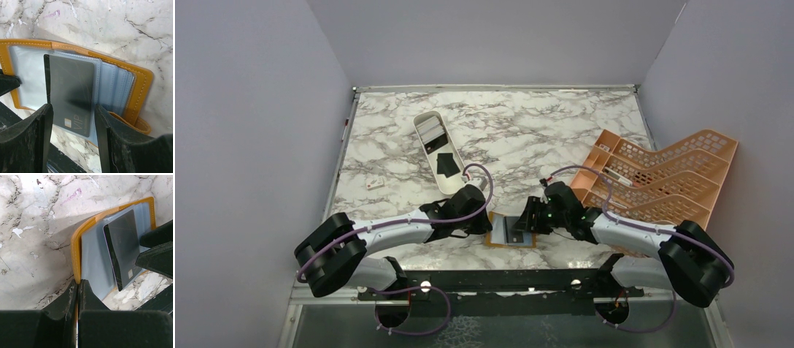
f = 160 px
Q1. Estimate how much forward motion is left before the fingertips draw level with the black card @ [72, 84]. Roughly is fine.
A1. 2 cm or so.

